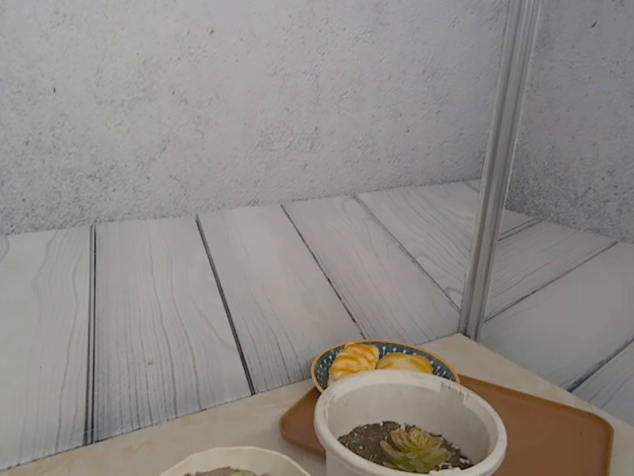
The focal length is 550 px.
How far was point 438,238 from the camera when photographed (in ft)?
3.038

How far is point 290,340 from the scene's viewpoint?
31.30 inches

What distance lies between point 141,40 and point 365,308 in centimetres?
47.5

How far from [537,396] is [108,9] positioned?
69.5 cm

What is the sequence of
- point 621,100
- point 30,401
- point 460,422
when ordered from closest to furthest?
point 460,422, point 30,401, point 621,100

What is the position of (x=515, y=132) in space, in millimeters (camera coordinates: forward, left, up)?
(919, -310, 145)

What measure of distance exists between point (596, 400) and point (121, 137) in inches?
29.62

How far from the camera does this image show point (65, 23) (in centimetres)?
56.7

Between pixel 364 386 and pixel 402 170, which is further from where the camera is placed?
pixel 402 170

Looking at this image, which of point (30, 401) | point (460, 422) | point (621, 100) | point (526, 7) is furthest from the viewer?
point (526, 7)

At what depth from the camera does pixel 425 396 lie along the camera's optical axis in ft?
1.756

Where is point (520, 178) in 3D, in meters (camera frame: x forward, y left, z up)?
(0.927, -0.324, 0.080)

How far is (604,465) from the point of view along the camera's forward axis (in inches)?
24.97

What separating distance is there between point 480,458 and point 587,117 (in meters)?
0.553

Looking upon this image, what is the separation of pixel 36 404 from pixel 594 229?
79.2 cm

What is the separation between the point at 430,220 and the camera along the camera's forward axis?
904mm

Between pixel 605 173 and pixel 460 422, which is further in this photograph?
pixel 605 173

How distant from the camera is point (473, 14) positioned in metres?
0.867

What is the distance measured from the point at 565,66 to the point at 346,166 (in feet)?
1.140

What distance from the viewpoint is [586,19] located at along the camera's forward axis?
0.836m

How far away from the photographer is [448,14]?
84.1 centimetres

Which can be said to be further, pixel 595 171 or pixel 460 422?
pixel 595 171

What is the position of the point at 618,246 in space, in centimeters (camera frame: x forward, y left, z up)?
(80.8, -42.4, -1.9)
